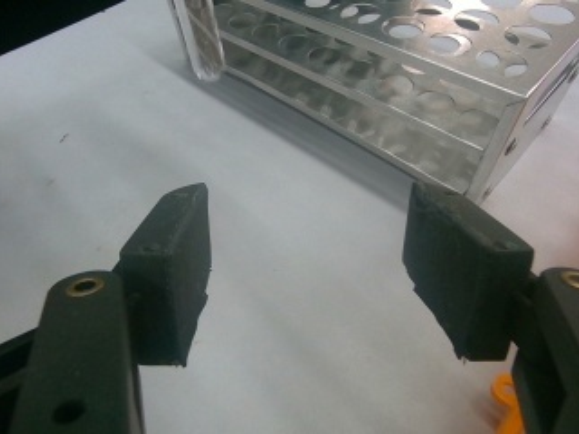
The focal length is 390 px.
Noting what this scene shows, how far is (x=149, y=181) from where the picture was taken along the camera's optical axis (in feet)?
0.768

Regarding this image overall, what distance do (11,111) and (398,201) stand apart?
11.24 inches

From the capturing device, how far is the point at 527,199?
0.208 m

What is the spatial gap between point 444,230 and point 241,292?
0.119m

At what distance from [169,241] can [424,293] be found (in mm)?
62

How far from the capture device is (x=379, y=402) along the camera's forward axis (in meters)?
0.154

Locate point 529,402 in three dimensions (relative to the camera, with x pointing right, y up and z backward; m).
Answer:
(0.041, -0.032, -0.068)

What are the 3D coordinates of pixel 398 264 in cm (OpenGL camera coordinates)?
(5.2, -2.3, -19.0)

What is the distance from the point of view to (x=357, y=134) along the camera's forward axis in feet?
0.744

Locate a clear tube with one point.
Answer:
(199, 42)

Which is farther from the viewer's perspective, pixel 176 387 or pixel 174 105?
pixel 174 105

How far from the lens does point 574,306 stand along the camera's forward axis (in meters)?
0.064

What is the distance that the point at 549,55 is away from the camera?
159 millimetres

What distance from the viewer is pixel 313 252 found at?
19.7cm

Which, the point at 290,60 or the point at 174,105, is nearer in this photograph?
the point at 290,60

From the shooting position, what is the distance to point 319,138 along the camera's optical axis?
0.246 meters

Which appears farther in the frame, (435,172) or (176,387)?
(435,172)

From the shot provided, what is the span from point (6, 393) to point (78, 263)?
157 mm
